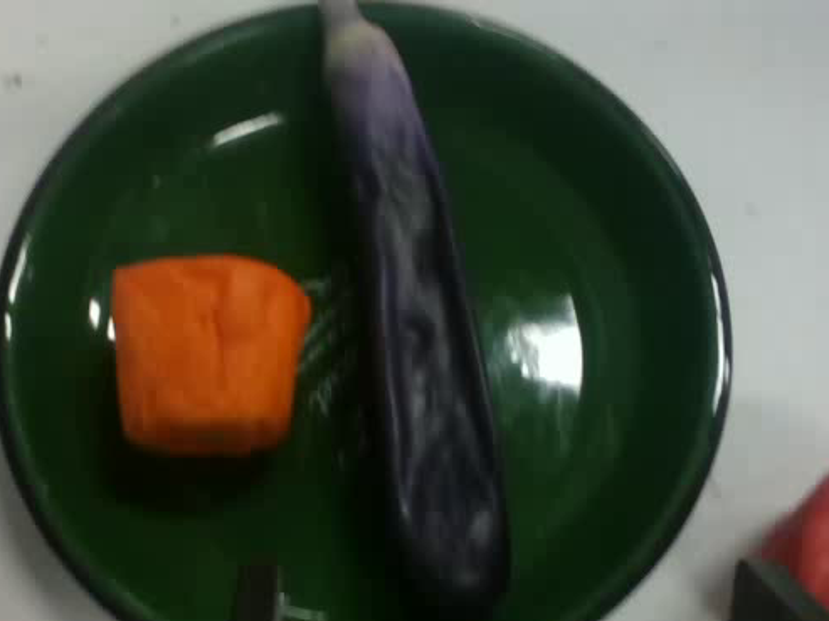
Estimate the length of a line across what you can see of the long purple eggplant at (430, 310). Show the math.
Real span ≈ 3.0 cm
Edges: (368, 319), (469, 305)
Span in pixels = √((469 - 368)² + (319 - 305)²) = 102 px
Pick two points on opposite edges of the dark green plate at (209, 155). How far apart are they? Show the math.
Real span ≈ 22.1 cm
Edges: (11, 247), (718, 437)
Span in pixels = √((718 - 11)² + (437 - 247)²) = 732 px
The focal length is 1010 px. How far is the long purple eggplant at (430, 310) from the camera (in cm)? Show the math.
Depth = focal length · real span / span in pixels = 1010 · 3.0 / 102 = 29.7 cm
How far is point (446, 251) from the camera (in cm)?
30.0
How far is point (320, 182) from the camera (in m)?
0.347
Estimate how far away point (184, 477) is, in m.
0.324
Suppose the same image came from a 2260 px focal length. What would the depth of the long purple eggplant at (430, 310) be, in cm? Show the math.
Depth = focal length · real span / span in pixels = 2260 · 3.0 / 102 = 66.5 cm
